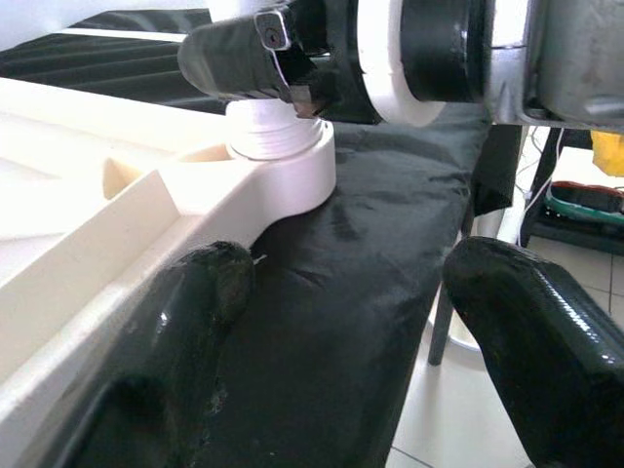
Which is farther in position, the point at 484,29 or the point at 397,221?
the point at 397,221

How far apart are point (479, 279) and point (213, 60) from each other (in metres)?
0.12

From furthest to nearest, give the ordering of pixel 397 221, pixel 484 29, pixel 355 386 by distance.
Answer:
pixel 397 221 → pixel 355 386 → pixel 484 29

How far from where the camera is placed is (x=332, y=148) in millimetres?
215

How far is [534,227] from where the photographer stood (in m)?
0.88

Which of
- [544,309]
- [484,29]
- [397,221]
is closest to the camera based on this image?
[544,309]

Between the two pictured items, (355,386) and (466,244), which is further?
(355,386)

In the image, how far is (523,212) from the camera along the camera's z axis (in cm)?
84.2

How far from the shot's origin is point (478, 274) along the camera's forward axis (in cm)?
8.4

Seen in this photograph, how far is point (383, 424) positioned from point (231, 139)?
144mm

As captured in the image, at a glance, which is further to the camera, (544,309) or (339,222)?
(339,222)

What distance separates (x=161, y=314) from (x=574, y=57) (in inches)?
3.91

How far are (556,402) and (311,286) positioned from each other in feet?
0.40

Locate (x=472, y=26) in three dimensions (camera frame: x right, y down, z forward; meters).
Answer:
(0.038, -0.049, 0.094)

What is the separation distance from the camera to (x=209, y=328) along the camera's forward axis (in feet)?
0.24

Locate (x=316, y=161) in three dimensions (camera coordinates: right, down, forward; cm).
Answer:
(0.1, -3.7, 20.3)

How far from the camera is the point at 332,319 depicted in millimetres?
165

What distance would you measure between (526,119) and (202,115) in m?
0.17

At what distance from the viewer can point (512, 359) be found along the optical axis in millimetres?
74

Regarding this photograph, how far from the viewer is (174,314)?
2.60 inches

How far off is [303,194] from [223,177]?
0.148 feet

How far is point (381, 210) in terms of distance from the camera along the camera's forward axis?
0.700ft

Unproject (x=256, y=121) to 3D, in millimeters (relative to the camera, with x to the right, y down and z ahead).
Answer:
(-26, -51, 180)
